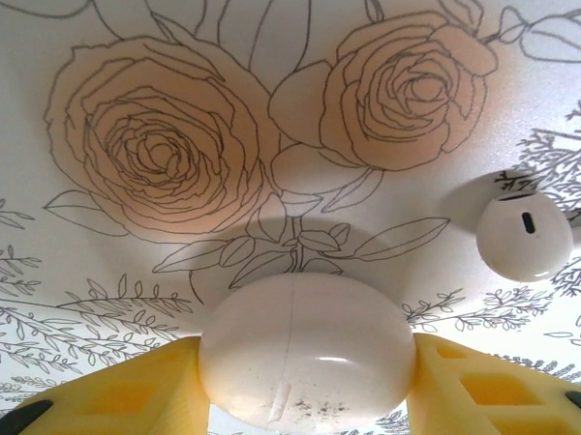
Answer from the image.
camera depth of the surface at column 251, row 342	71mm
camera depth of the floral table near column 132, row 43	55mm
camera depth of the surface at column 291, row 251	81mm
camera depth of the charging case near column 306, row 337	69mm
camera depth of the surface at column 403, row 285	88mm
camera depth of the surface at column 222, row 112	62mm
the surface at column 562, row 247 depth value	65mm
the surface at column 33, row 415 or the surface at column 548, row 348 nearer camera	the surface at column 33, row 415
